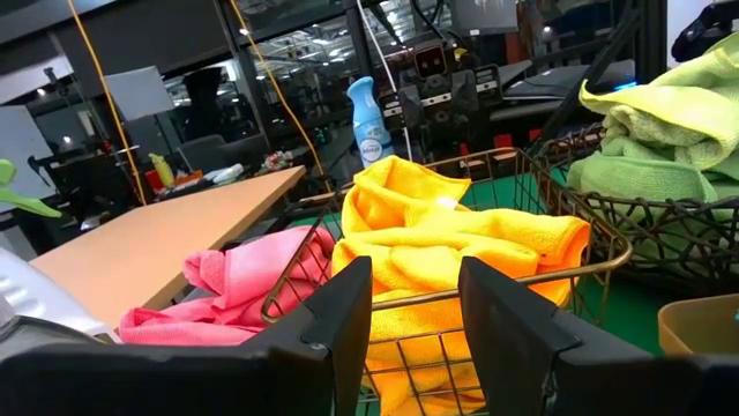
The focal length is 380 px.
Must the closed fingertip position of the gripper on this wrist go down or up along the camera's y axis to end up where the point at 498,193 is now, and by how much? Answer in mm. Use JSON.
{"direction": "up", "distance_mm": 51}

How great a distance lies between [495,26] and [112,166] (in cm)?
210.7

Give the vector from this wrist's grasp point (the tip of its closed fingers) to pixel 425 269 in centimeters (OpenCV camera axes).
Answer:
(2.4, 1.9, 13.4)

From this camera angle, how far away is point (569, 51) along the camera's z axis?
3.25 meters

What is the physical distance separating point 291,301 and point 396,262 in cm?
16.2

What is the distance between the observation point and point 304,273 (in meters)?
0.40

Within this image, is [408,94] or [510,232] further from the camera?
[408,94]

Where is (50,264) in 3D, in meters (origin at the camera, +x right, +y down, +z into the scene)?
(-0.849, 0.137, 0.972)

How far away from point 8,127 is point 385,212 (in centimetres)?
427.7

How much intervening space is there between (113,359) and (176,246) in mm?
864

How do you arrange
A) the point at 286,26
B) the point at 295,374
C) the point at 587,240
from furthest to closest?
1. the point at 286,26
2. the point at 587,240
3. the point at 295,374

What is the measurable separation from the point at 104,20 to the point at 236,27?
43.47 inches

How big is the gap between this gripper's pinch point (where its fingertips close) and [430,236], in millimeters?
186

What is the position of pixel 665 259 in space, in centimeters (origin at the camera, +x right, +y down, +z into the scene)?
(22.3, 3.6, 28.2)

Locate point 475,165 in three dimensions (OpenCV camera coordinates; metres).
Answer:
(0.208, -0.093, 0.759)

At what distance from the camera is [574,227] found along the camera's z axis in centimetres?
25.4

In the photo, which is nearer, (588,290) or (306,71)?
(588,290)

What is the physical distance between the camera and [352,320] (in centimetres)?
7.3

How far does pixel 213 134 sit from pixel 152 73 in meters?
0.66

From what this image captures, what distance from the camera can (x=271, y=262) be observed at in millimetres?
398

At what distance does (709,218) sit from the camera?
0.24 m

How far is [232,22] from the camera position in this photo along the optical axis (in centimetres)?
306.5

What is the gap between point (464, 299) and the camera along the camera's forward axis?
3.87 inches

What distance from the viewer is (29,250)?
3.39 metres

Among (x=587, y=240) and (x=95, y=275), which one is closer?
(x=587, y=240)

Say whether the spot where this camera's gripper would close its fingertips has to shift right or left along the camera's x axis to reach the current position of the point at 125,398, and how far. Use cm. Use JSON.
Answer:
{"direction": "left", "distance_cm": 3.4}

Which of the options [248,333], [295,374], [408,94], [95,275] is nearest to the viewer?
[295,374]
